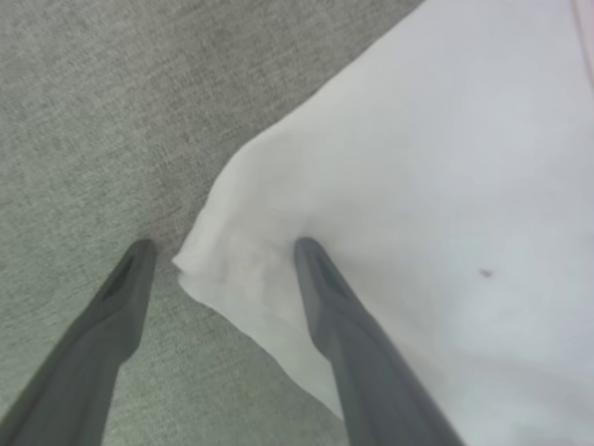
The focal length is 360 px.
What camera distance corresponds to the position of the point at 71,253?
0.09 metres

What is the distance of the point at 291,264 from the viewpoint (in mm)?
102

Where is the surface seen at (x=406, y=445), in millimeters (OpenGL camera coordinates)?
(17, -35, -58)

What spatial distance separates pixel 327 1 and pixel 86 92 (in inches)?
2.67

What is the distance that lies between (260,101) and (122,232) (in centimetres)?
5.3

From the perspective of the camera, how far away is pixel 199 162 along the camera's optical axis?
0.307 ft

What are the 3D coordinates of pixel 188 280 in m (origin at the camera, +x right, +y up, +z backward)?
(-0.031, -0.017, -0.098)

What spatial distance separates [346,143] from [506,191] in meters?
0.04

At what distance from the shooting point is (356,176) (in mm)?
100

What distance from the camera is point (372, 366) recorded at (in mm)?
70

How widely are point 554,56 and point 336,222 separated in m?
0.07

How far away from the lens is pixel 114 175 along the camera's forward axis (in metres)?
0.09

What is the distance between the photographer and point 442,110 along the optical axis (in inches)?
3.88

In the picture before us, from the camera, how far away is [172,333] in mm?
100

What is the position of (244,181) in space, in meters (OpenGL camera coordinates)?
(-0.014, 0.011, -0.095)

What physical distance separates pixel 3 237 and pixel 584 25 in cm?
16.7

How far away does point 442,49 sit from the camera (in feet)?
0.31
